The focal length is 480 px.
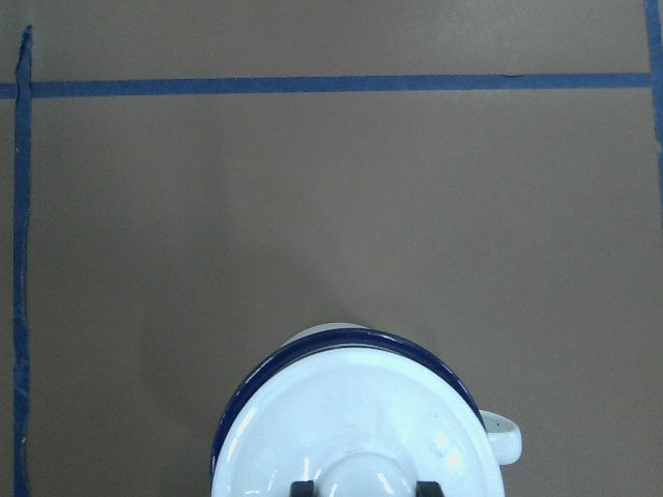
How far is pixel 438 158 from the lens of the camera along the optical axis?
30.2cm

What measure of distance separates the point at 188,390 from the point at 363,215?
0.493 feet

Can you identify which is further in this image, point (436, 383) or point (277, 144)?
point (277, 144)

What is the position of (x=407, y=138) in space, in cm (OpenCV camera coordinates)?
(4.8, -7.0, 30.1)

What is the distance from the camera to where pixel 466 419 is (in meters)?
0.187

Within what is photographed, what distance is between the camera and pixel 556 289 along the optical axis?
301 millimetres

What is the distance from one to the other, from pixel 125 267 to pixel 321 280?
119 millimetres

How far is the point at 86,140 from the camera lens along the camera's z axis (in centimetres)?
29.3

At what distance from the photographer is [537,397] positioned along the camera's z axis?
0.976ft

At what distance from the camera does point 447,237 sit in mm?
300

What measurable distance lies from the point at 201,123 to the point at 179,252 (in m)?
0.080

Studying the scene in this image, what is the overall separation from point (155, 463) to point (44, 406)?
0.075 m

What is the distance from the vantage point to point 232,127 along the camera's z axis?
297 mm

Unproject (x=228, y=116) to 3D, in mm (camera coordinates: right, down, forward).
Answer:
(-64, -83, 298)

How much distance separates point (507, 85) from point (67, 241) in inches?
11.37

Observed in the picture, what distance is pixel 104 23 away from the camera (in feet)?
0.974

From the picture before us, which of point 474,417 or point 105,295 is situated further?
point 105,295

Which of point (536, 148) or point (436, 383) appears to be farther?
point (536, 148)

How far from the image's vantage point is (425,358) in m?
0.200

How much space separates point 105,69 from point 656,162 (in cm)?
35.2

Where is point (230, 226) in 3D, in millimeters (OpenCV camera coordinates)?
(-62, -15, 295)
